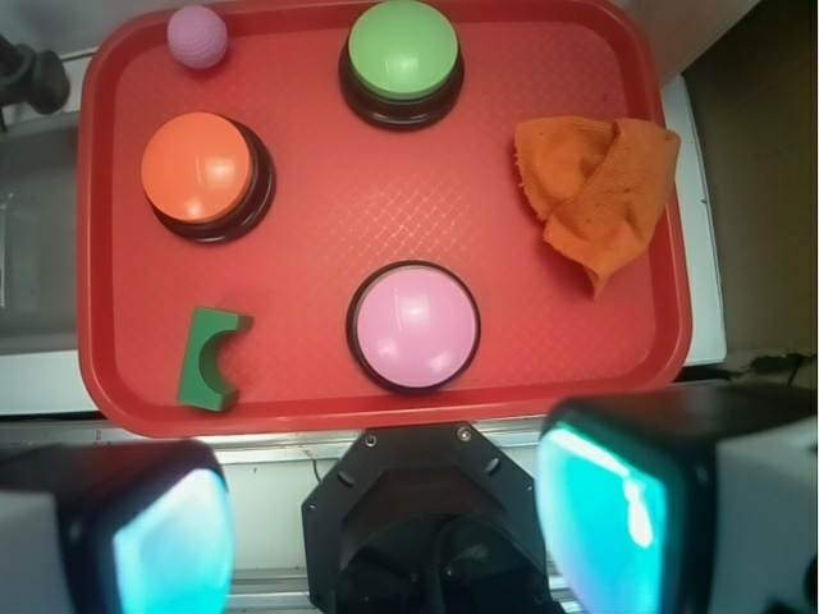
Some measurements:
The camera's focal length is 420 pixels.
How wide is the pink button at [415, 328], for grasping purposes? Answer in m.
0.082 metres.
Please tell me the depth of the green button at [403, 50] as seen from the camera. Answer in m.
0.263 metres.
